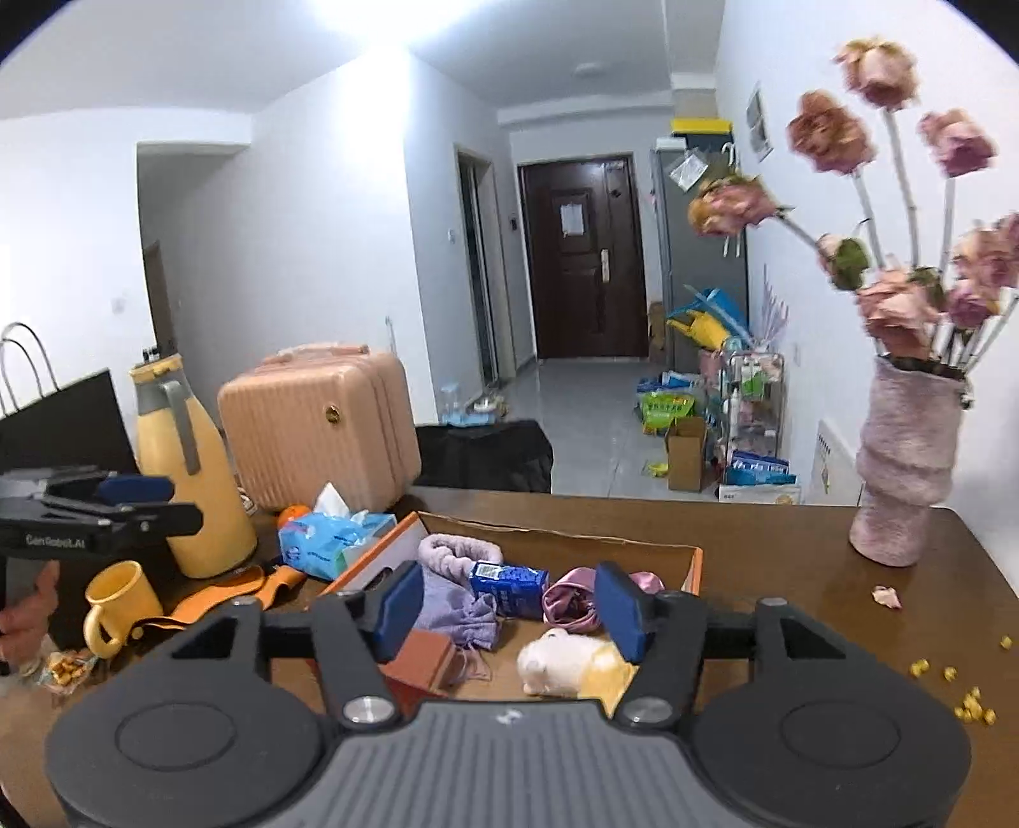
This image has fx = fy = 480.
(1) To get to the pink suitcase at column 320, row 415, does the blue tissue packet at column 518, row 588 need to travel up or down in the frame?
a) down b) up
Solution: b
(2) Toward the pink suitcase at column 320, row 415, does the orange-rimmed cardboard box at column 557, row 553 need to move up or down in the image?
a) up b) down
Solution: a
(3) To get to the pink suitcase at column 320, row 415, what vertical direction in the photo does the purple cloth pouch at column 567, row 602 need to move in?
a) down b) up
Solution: b
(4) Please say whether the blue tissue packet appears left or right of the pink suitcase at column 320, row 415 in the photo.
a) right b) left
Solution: a
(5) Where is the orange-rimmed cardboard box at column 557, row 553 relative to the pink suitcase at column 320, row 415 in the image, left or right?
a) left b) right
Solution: b
